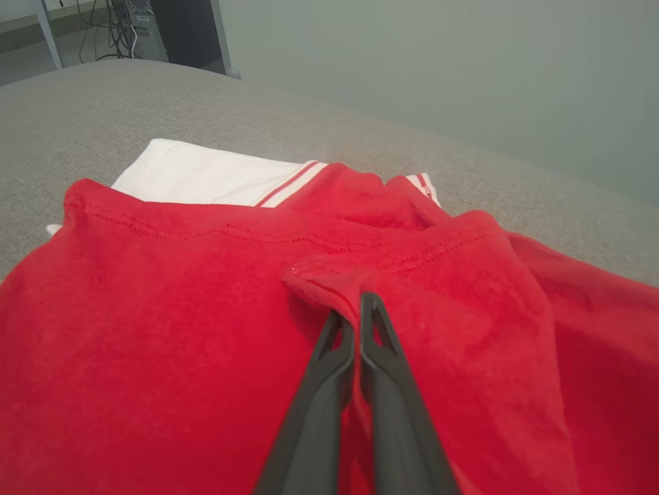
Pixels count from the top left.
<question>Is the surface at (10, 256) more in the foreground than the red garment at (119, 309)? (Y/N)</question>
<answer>N</answer>
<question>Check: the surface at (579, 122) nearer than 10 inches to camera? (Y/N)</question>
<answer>N</answer>
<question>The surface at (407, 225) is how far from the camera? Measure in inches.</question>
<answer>around 7.0 inches</answer>
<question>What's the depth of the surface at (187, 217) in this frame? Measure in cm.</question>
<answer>around 18.2 centimetres</answer>
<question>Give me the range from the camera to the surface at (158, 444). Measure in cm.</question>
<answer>around 10.3 centimetres</answer>
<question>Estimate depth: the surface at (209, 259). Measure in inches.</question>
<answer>around 6.2 inches</answer>
